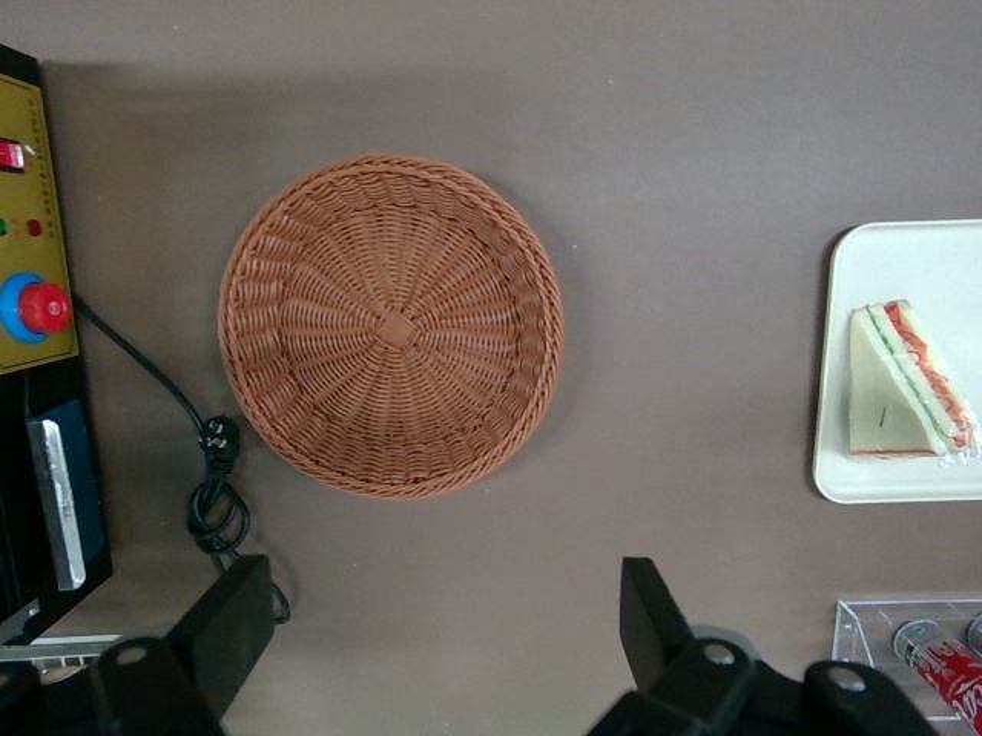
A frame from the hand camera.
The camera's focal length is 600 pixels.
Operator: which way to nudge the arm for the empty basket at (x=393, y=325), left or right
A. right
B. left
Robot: B.
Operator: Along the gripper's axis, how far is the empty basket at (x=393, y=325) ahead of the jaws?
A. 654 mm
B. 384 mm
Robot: B.
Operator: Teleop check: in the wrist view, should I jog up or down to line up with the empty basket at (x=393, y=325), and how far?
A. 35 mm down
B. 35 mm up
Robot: B.
